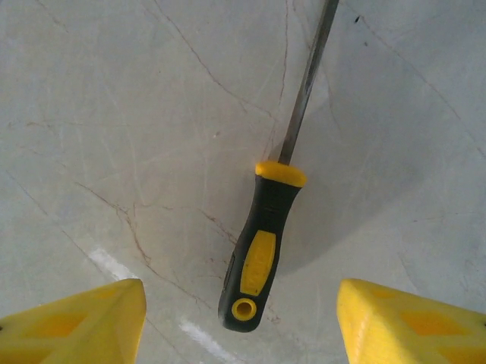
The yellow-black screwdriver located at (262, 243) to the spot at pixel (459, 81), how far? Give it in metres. About 0.089 metres.
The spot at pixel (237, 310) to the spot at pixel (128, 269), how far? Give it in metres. About 0.045 metres.
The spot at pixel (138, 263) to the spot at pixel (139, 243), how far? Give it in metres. About 0.008 metres.
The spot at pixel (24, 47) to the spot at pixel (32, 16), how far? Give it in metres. About 0.010 metres.
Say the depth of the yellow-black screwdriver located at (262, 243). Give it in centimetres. 9.8 centimetres or so.
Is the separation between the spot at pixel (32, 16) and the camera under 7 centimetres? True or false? false
